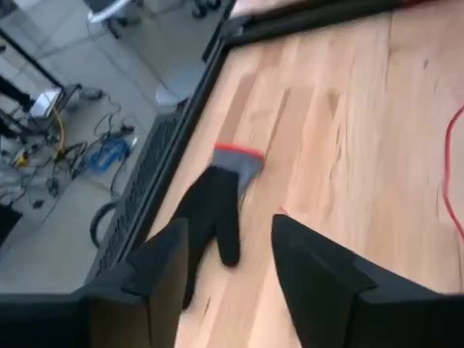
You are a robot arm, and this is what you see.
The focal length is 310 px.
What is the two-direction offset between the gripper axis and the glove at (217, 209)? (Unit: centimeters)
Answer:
0.4cm to the right / 11.0cm down.
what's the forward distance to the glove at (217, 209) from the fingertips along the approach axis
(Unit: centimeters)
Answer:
24.6cm.
